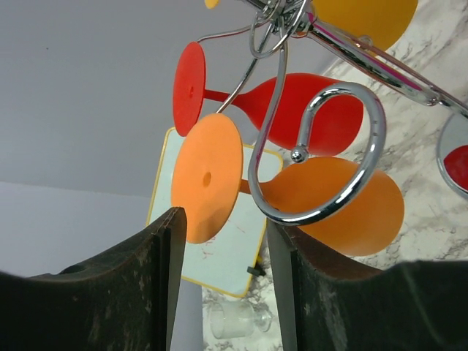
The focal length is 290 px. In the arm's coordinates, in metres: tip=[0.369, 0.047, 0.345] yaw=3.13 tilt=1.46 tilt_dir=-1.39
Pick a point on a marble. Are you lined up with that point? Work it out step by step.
Marble: at (433, 47)
Spot straight below the gripper: (225, 215)
Gap right in the image ≈ 0.025 m
Gap up in the image ≈ 0.298 m
Image right, in the arm's axes = (cos(yaw), sin(yaw)) = (cos(3.13), sin(3.13)) = (-1.000, 0.012)
Image up, in the arm's axes = (-sin(yaw), cos(yaw)) = (-0.012, -1.000)
Move = gap right × image right + gap up × image up = 0.025 × (-1.000, 0.012) + 0.298 × (-0.012, -1.000) = (-0.029, -0.298) m
Goal = tip + move = (0.369, 0.047) + (-0.029, -0.298) = (0.340, -0.251) m
Length of the move = √((-0.029)² + (-0.298)²) = 0.299 m
Lined up (within 0.02 m)? 0.299 ≥ 0.02, so no
